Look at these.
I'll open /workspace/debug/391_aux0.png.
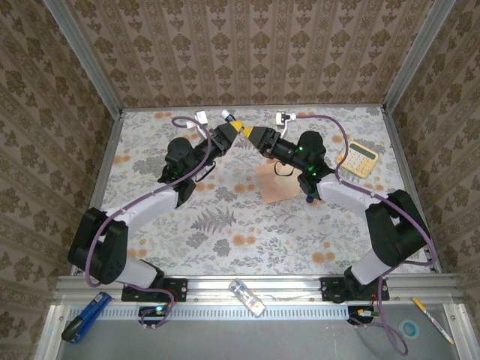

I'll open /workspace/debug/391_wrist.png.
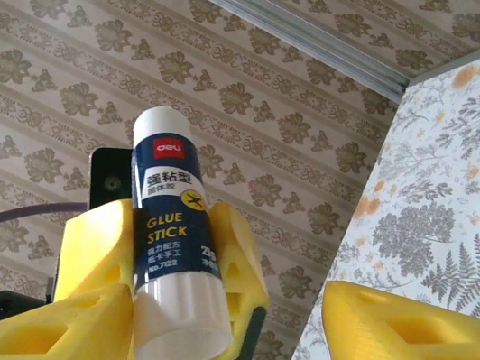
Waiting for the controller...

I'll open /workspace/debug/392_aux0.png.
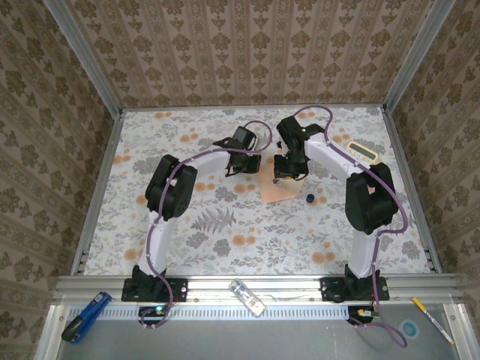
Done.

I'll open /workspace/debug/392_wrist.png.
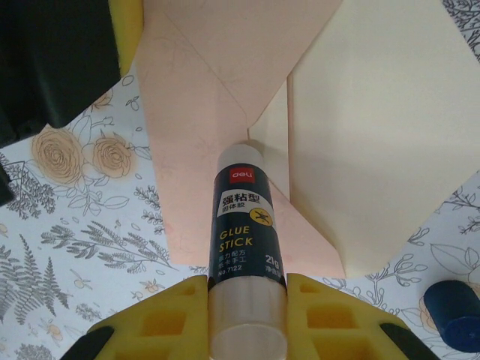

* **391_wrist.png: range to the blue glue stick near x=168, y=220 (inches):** 4
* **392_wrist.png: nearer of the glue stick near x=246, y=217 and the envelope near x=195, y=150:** glue stick
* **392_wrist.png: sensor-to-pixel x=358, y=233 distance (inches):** 6
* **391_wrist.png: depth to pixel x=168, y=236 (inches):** 4
